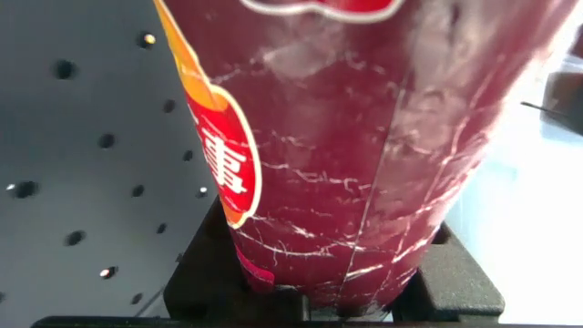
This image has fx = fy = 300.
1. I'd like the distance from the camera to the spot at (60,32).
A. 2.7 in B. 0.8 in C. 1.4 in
A.
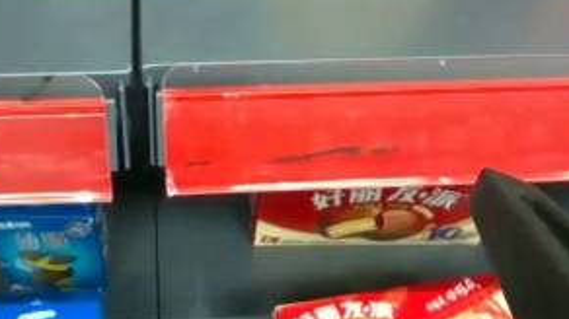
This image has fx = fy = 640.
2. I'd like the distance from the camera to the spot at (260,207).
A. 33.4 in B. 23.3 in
B.
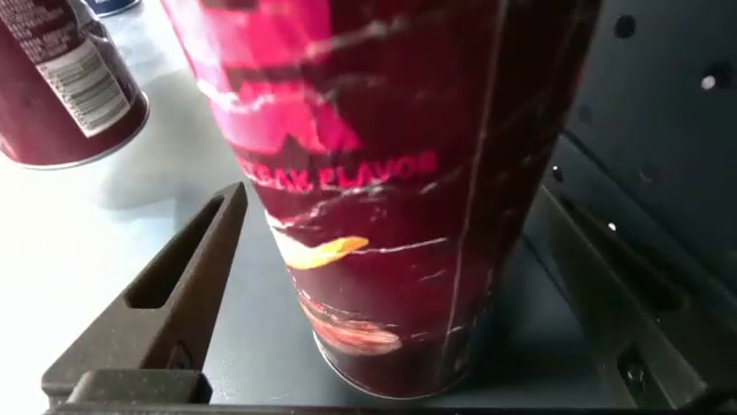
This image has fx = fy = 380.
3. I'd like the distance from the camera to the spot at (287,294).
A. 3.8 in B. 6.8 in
B.
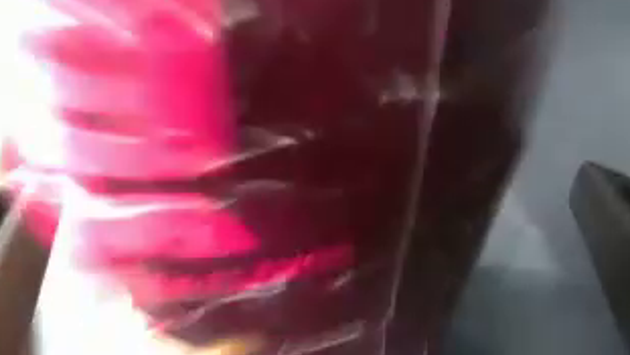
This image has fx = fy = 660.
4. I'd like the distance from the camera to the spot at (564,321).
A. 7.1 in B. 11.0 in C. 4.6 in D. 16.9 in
A.
